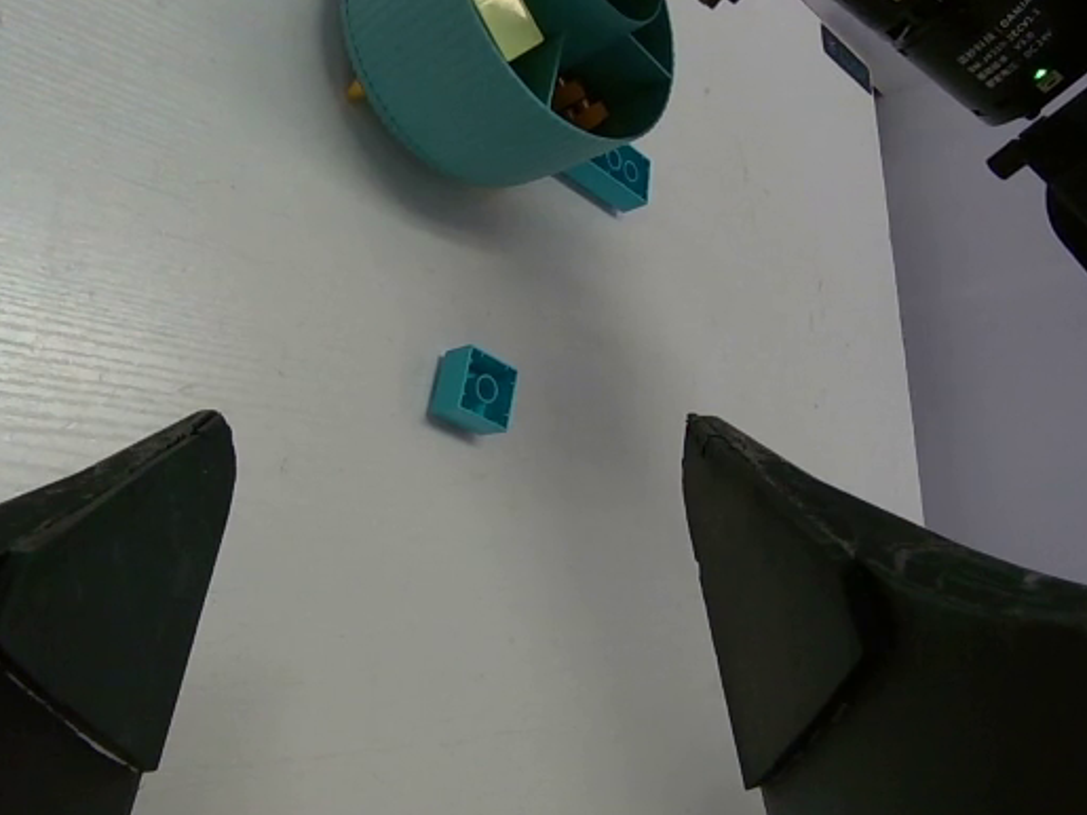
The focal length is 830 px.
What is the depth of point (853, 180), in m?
0.783
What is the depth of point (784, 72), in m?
0.720
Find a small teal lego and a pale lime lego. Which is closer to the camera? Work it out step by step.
Small teal lego: at (482, 391), depth: about 39.1 cm
Pale lime lego: at (505, 13), depth: about 31.9 cm
Depths: 31.9 < 39.1
Closer: pale lime lego
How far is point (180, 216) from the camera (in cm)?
32.0
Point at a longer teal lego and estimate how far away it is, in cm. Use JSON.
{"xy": [611, 176], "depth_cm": 47.9}
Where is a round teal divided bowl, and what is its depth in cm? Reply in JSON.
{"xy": [448, 60], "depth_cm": 33.0}
